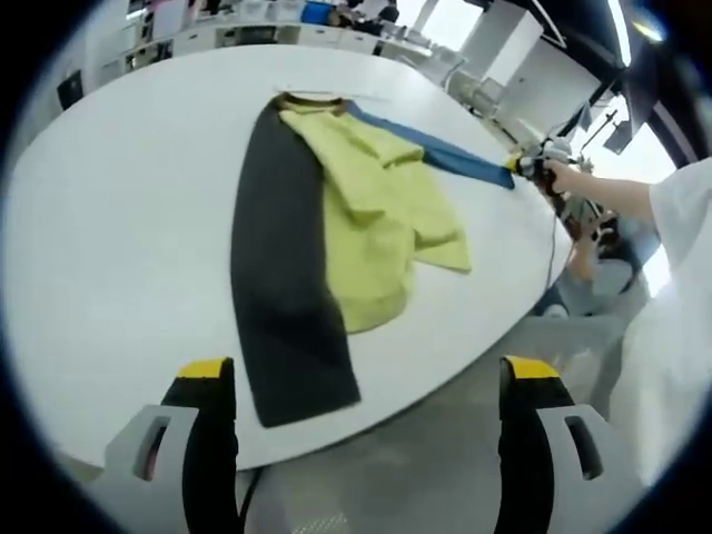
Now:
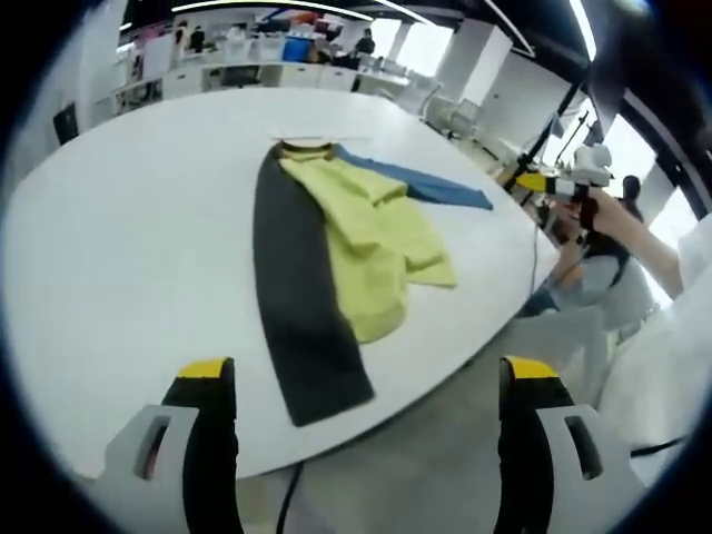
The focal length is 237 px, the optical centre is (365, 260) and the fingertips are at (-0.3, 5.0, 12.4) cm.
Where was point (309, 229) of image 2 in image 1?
[304, 188]
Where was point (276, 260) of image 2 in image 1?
[259, 223]
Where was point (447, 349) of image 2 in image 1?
[452, 347]
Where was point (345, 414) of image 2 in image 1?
[323, 417]
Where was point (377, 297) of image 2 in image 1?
[376, 275]
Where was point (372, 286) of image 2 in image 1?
[371, 261]
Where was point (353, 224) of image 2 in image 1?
[356, 185]
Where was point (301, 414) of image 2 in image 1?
[271, 414]
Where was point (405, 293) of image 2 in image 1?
[411, 273]
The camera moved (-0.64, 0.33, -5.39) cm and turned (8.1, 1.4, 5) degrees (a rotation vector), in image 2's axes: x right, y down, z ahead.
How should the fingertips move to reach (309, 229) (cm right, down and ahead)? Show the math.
In image 1: (304, 188)
Lens distortion: too large to triangulate
Estimated depth ≈ 31.3 cm
Right of the camera = (x - centre x) × depth / focal length = (309 - 365) × 31.3 / 237 = -7.4 cm
Down from the camera = (y - centre y) × depth / focal length = (229 - 260) × 31.3 / 237 = -4.1 cm
Offset = (right, down, depth) - fingertips = (-7.4, -4.1, 31.3) - (-0.3, 5.0, 12.4) = (-7.1, -9.1, 18.9) cm
Would the fingertips close on that exact spot? no
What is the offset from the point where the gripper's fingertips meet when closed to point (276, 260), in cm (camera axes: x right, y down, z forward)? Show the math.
In image 1: (259, 223)
Lens distortion: too large to triangulate
Estimated depth ≈ 27.4 cm
Right of the camera ≈ -10.8 cm
Down from the camera ≈ 0.0 cm
Offset = (right, down, depth) - fingertips = (-10.8, 0.0, 27.4) - (-0.3, 5.0, 12.4) = (-10.5, -5.0, 15.0) cm
Would the fingertips close on that exact spot? no
